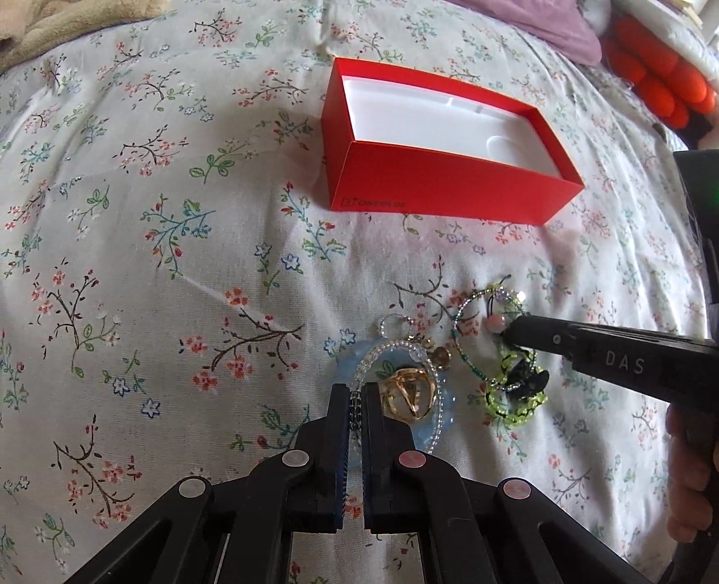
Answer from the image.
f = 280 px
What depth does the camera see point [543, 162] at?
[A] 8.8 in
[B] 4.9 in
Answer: A
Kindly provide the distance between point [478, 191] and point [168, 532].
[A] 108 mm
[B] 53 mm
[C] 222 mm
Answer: C
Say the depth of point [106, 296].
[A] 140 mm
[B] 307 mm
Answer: A
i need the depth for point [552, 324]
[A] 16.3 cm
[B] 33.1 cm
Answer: A
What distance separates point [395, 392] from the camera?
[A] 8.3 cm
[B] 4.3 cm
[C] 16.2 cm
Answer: C
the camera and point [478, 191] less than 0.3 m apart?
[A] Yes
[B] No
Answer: A
